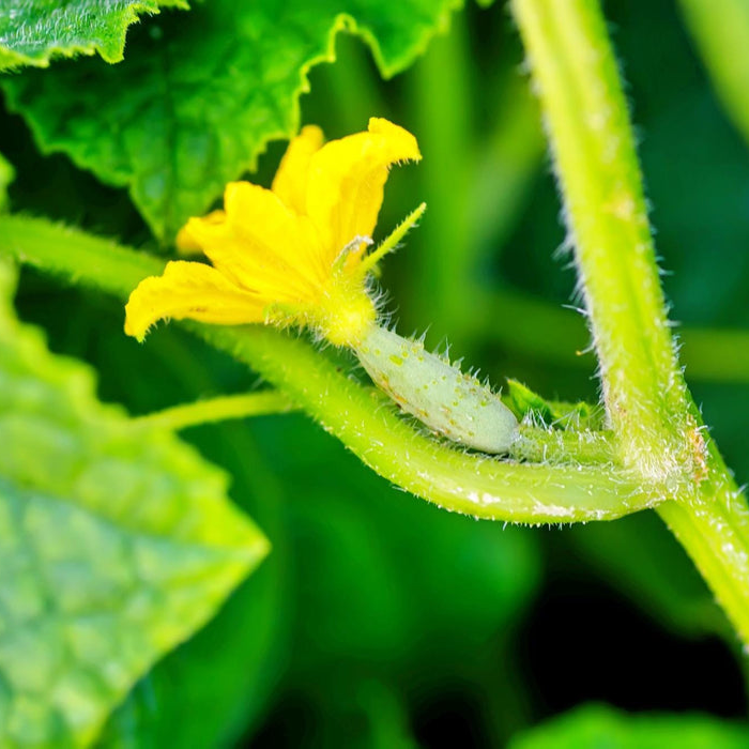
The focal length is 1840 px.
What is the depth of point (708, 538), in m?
0.274
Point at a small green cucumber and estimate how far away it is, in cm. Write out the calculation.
Location: (437, 392)
Endpoints: (362, 340), (513, 443)
Size in pixels = √((513 − 362)² + (443 − 340)²) = 183 px
True size ≈ 2.6 cm
Distance from the camera = focal length × true size ÷ size in pixels = 1840 × 2.6 ÷ 183 = 26.1 cm
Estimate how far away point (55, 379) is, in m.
0.215
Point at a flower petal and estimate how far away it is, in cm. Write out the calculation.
Location: (262, 245)
Endpoints: (189, 219), (323, 285)
Size in pixels = √((323 − 189)² + (285 − 219)²) = 149 px
True size ≈ 2.1 cm
Distance from the camera = focal length × true size ÷ size in pixels = 1840 × 2.1 ÷ 149 = 25.9 cm
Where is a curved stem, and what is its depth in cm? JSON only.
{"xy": [350, 401], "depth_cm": 27.6}
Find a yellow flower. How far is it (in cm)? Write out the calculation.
Location: (286, 244)
Endpoints: (139, 338), (418, 150)
Size in pixels = √((418 − 139)² + (338 − 150)²) = 336 px
True size ≈ 4.9 cm
Distance from the camera = focal length × true size ÷ size in pixels = 1840 × 4.9 ÷ 336 = 26.8 cm
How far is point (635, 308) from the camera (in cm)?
28.6
